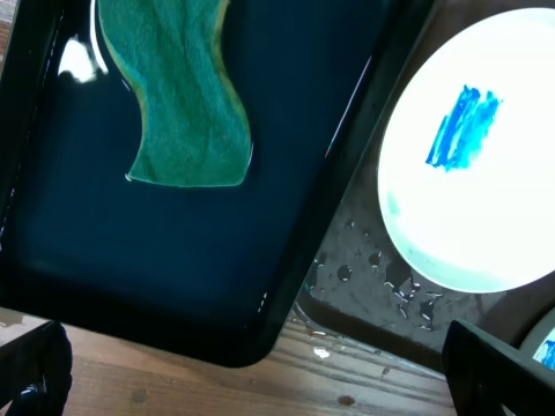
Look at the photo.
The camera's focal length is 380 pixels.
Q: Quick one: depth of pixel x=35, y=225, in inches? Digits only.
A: 8.8
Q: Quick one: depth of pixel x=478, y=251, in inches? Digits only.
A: 11.4
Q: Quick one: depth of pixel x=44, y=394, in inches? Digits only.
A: 3.2
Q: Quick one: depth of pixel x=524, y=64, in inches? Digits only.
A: 10.0
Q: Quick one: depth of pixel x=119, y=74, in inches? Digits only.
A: 8.3
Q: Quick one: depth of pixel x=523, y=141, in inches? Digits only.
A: 10.7
